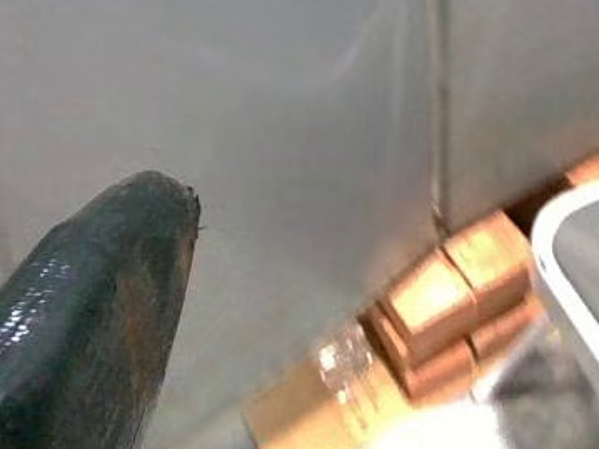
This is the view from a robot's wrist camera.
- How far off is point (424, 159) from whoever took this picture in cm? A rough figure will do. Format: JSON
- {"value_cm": 70}
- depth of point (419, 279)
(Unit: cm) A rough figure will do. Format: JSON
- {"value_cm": 80}
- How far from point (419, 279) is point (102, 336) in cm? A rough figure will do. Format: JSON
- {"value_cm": 75}
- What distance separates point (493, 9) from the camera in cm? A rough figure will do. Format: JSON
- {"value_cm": 59}
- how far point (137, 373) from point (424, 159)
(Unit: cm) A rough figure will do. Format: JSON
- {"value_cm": 64}
